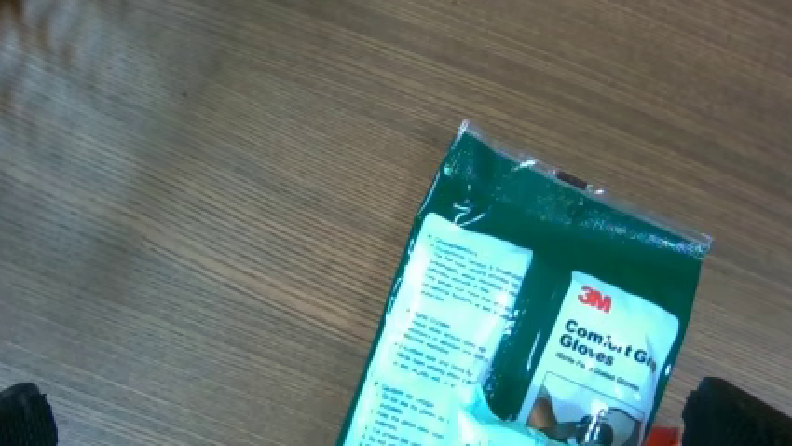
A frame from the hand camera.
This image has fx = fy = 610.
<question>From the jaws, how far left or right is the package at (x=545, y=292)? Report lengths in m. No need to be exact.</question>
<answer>Right by 0.08 meters.</answer>
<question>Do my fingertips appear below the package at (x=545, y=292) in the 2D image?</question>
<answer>Yes.</answer>
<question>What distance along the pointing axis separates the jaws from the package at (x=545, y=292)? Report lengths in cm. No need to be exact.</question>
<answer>16 centimeters.</answer>
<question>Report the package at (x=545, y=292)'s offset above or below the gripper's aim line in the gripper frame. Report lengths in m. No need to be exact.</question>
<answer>Down by 0.08 meters.</answer>
